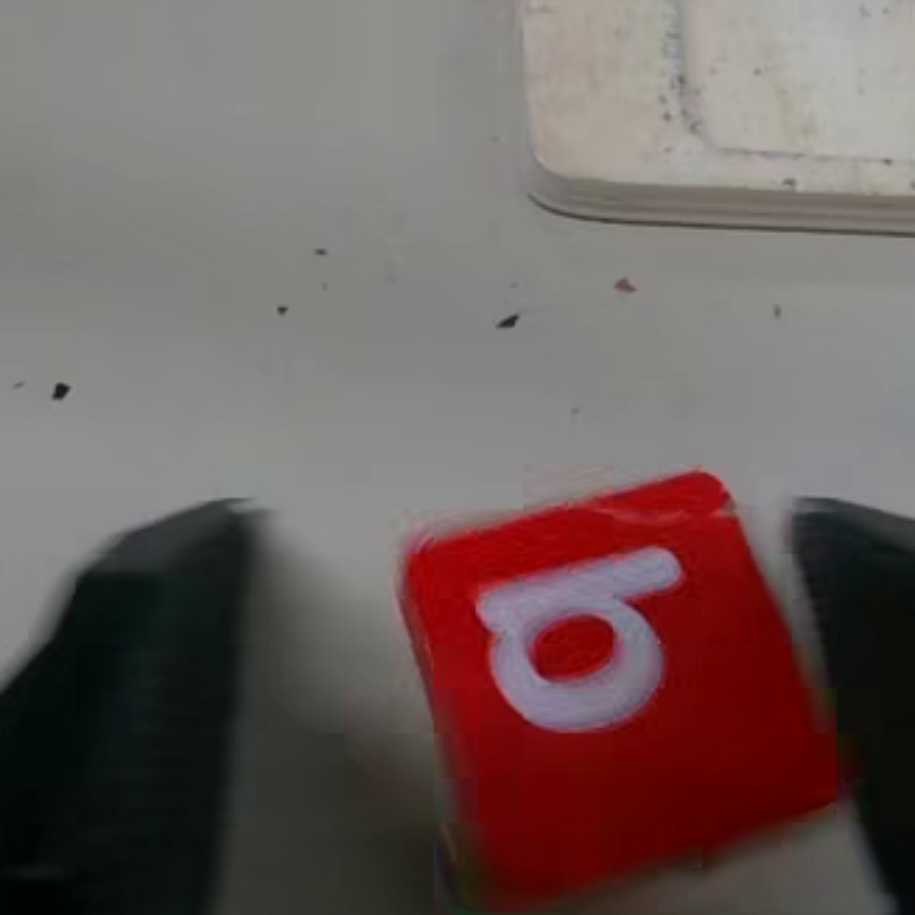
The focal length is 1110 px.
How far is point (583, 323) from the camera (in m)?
0.113
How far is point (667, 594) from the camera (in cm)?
9.7
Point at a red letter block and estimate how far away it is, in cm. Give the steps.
Pixel: (616, 692)
Edges: (575, 504), (665, 862)
Span in pixels = √((665 - 575)² + (862 - 504)²) = 369 px
Actual span ≈ 3.1 cm
Distance from the camera = focal length · actual span / span in pixels = 1110 · 3.1 / 369 = 9.3 cm
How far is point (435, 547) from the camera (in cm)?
9.9
